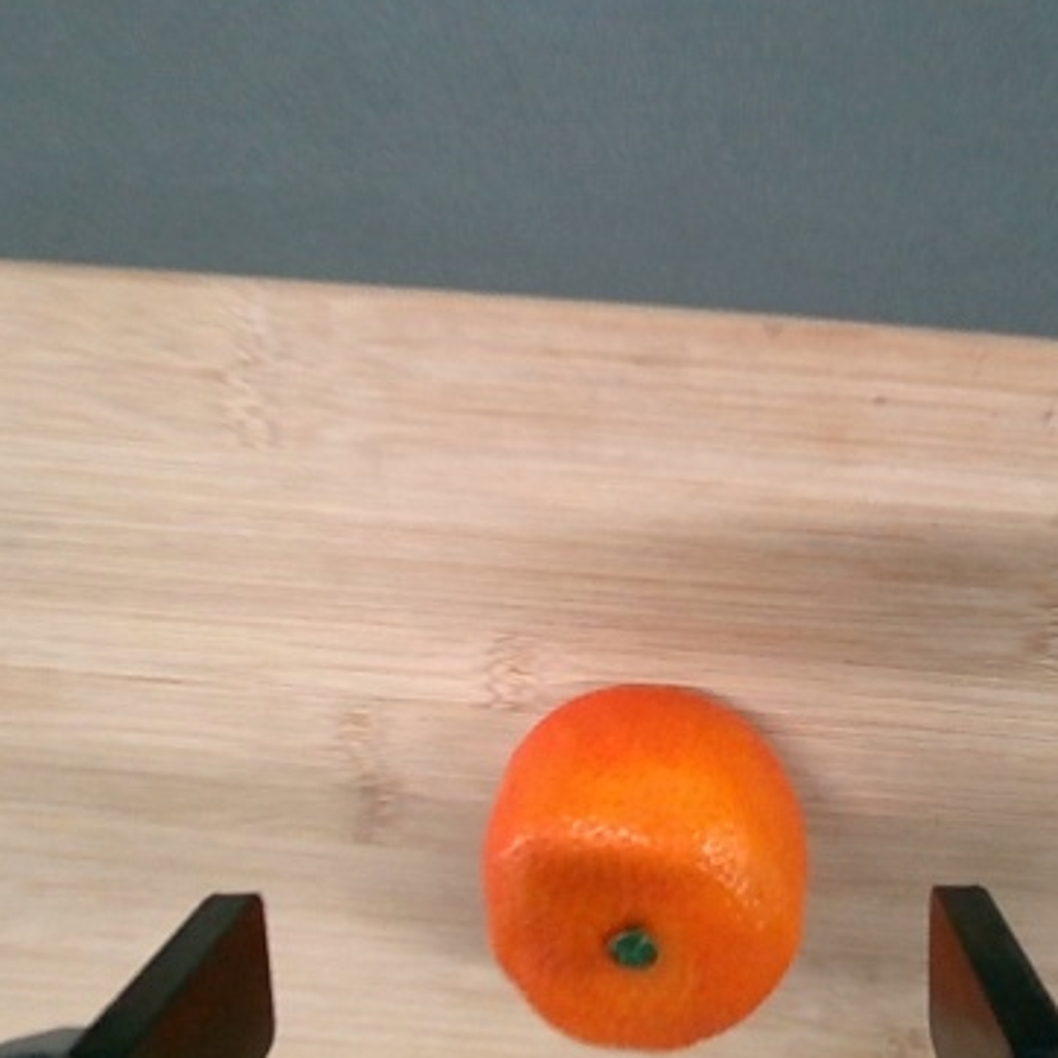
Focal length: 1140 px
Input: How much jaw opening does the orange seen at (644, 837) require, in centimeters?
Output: 6.4 cm
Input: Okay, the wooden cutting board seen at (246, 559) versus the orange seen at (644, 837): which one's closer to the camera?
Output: the orange
